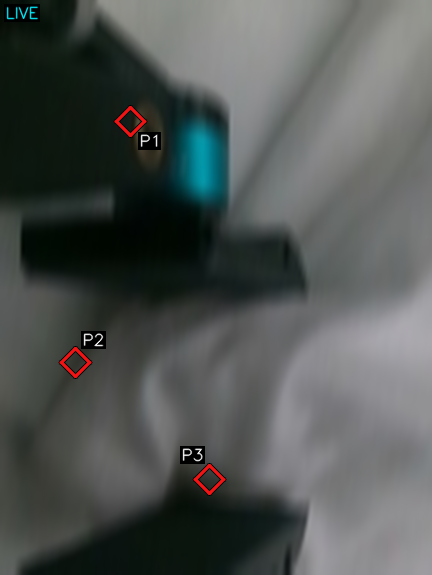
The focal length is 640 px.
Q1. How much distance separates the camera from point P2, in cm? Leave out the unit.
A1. 9.0

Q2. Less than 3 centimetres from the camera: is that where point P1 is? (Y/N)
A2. N

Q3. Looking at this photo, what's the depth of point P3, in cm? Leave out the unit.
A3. 10.1

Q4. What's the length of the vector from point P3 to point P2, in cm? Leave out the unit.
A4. 3.0

